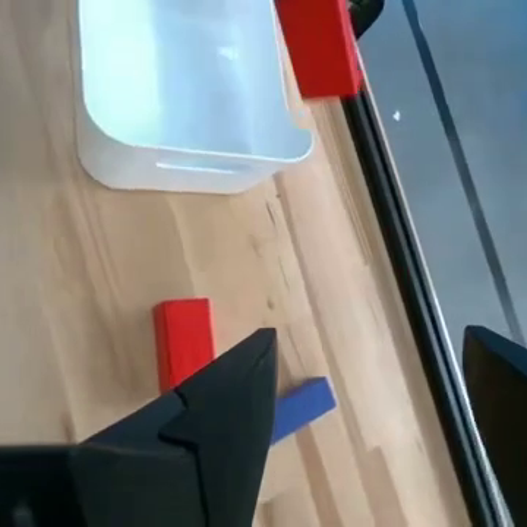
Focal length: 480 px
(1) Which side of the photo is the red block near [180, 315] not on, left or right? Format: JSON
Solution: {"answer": "right"}
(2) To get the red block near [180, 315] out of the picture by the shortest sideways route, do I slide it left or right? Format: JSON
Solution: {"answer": "left"}
